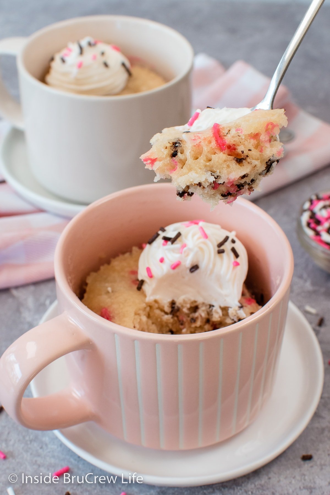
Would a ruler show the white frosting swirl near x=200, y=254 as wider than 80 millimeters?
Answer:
No.
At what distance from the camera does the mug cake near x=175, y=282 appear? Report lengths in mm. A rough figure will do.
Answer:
384 millimeters.
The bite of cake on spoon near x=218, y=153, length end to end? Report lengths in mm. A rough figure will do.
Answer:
61 millimeters.
